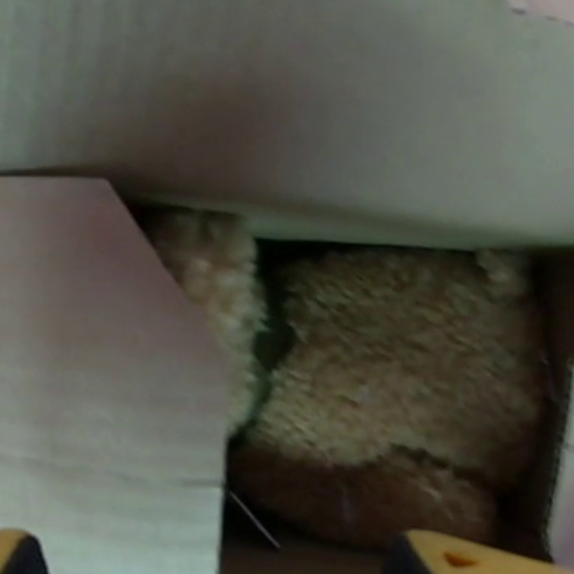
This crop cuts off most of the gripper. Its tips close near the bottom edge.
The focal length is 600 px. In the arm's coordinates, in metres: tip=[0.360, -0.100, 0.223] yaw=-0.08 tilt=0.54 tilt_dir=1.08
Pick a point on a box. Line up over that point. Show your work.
Box: at (324, 86)
Spot straight below the gripper: (179, 488)
Gap right in the picture ≈ 0.034 m
Gap up in the picture ≈ 0.092 m
Picture right, in the arm's axes = (cos(yaw), sin(yaw)) = (cos(-0.08), sin(-0.08)) = (0.997, -0.080)
Picture up, in the arm's axes = (-sin(yaw), cos(yaw)) = (0.080, 0.997)
Move = gap right × picture right + gap up × picture up = 0.034 × (0.997, -0.080) + 0.092 × (0.080, 0.997) = (0.041, 0.089) m
Goal = tip + move = (0.360, -0.100) + (0.041, 0.089) = (0.401, -0.011) m
Length of the move = √(0.041² + 0.089²) = 0.098 m
Lined up to begin with (within 0.02 m)? 0.098 ≥ 0.02, so no
